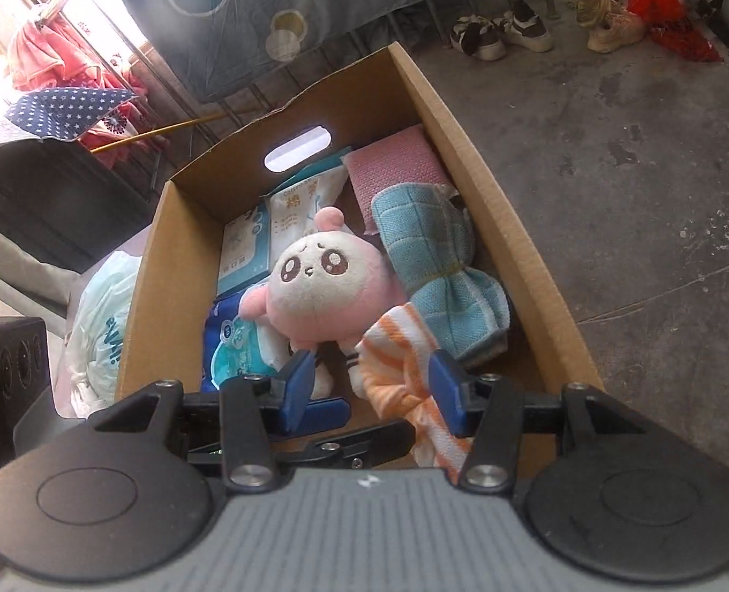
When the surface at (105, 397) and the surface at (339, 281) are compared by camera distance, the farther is the surface at (105, 397).
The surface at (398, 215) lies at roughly 274 mm from the camera.
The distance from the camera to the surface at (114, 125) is 1324 mm.
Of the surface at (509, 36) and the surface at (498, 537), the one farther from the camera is the surface at (509, 36).
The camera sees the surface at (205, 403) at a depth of 86 mm.
